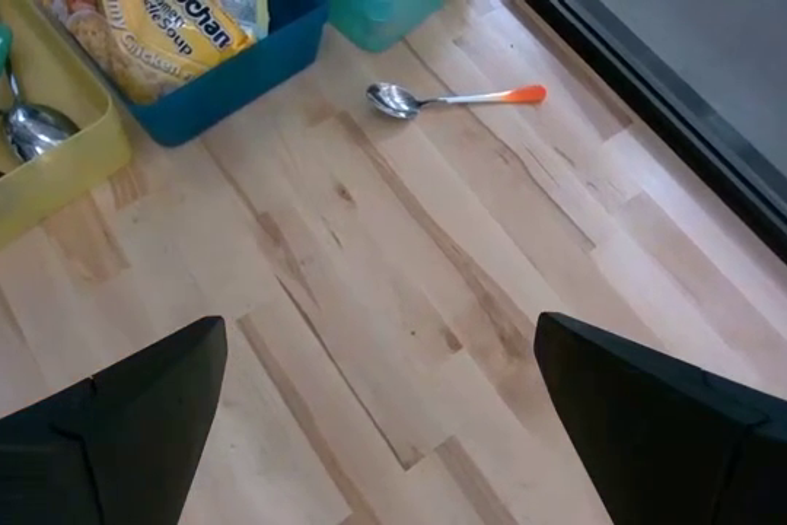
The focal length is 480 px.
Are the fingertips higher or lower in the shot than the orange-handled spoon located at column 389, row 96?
Lower.
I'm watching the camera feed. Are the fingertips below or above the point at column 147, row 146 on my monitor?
Below.
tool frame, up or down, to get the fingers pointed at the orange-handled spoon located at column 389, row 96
Up.
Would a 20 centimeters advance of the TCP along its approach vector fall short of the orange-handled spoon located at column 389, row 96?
Yes.
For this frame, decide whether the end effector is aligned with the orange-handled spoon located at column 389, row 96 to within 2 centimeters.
No.
